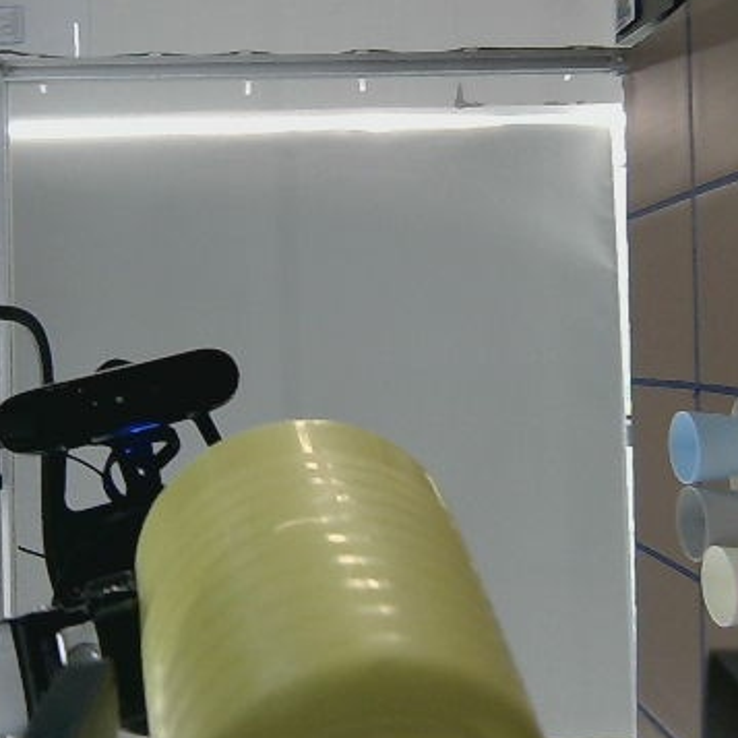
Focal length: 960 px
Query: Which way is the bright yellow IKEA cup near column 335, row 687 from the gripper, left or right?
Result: Left
